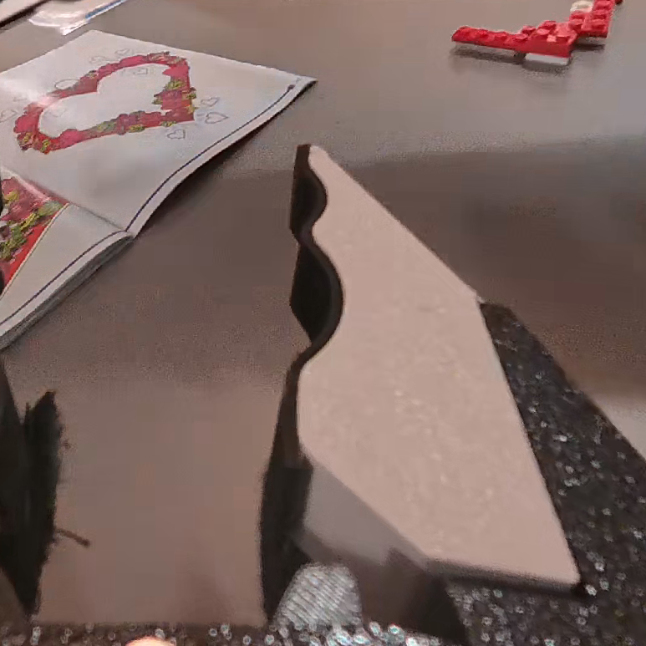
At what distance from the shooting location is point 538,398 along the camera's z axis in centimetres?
8.9

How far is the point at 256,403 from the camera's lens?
0.669 feet

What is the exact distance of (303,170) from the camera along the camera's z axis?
0.410ft

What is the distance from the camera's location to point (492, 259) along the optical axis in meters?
0.235

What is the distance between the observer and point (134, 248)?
25.0 cm

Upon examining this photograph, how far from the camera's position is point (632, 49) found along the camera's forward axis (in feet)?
0.998

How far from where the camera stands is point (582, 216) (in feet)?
0.803

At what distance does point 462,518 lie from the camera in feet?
0.246
